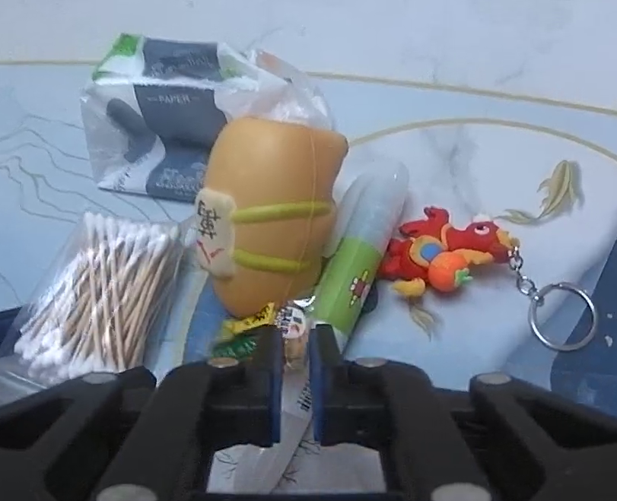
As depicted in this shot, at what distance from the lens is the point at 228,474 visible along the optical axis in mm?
189

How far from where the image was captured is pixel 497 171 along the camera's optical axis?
0.814 feet

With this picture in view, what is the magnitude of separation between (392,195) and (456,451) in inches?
6.29

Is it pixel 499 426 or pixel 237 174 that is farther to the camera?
pixel 237 174

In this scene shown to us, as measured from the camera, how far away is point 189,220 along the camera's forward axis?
25.0cm

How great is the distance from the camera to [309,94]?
0.807ft

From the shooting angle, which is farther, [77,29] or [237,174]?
[77,29]

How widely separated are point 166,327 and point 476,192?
0.145m

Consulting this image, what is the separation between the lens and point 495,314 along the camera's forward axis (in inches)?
8.36

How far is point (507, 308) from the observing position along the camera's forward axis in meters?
0.213

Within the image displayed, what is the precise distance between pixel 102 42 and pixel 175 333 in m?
0.218

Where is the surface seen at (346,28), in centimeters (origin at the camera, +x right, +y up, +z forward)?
(2.3, 13.0, 31.4)

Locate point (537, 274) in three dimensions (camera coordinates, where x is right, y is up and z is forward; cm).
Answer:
(9.4, -1.1, 21.9)

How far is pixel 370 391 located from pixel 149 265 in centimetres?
13.7

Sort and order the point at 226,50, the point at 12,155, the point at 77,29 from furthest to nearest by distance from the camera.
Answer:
the point at 77,29, the point at 12,155, the point at 226,50

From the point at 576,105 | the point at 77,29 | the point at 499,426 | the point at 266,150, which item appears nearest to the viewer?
the point at 499,426

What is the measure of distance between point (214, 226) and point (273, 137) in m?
0.035

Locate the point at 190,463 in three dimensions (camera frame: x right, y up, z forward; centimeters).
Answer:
(-1.5, -2.8, 6.9)

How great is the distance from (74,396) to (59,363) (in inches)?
4.91

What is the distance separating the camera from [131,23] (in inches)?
13.47

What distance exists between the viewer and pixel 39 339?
0.634ft

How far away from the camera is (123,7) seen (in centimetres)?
35.5
